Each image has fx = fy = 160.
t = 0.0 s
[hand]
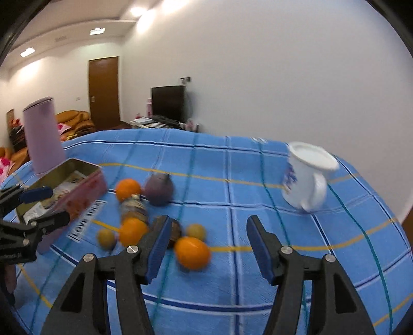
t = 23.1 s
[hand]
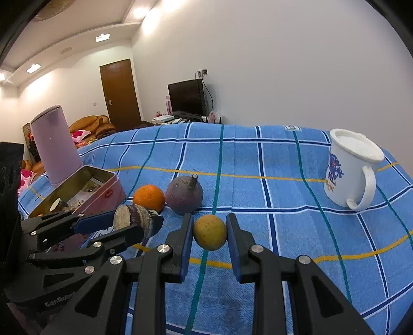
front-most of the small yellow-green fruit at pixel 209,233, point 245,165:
the small yellow-green fruit at pixel 209,233
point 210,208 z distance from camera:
21.4cm
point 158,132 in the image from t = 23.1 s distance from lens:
35.8cm
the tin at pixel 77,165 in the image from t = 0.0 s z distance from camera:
28.1cm
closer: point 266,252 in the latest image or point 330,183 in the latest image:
point 266,252 in the latest image
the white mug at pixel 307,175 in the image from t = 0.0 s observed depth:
21.1cm
